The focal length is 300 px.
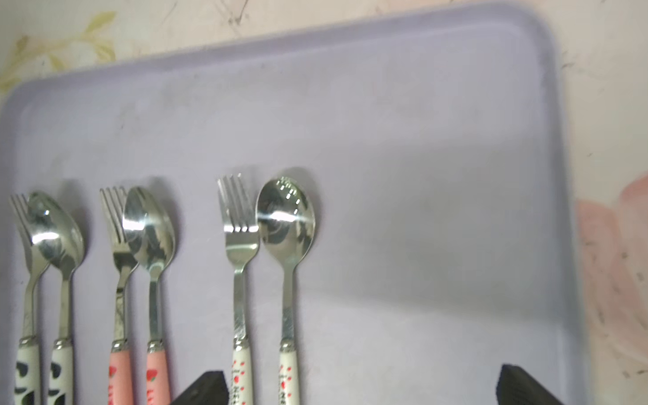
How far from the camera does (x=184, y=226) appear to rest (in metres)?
0.218

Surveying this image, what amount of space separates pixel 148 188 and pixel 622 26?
0.316 metres

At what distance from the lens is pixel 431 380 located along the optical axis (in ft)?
0.535

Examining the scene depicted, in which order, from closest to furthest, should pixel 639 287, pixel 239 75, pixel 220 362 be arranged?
pixel 639 287 < pixel 220 362 < pixel 239 75

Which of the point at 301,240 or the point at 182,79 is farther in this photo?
the point at 182,79

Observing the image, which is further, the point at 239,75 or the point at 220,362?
the point at 239,75

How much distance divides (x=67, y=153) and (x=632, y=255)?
38.1 centimetres

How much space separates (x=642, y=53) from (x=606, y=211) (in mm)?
87

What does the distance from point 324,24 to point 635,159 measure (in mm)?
202

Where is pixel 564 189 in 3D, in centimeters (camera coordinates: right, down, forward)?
(13.6, -0.7, 15.4)

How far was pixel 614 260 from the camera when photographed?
0.145 meters

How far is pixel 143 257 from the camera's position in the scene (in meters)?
0.214

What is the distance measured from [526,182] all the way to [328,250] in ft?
0.405

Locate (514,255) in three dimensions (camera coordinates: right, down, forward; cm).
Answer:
(10.9, 2.8, 15.8)

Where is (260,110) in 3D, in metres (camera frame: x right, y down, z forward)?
(-0.042, -0.058, 0.213)

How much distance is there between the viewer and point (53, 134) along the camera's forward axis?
0.845ft

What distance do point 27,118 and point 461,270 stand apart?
1.117 ft

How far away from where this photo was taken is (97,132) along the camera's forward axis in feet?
0.809

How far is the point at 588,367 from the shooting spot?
0.455ft

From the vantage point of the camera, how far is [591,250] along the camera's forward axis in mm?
149

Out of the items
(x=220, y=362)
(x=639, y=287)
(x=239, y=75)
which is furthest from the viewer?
(x=239, y=75)

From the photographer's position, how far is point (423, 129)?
7.13 inches

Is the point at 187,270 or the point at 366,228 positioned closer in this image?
the point at 366,228
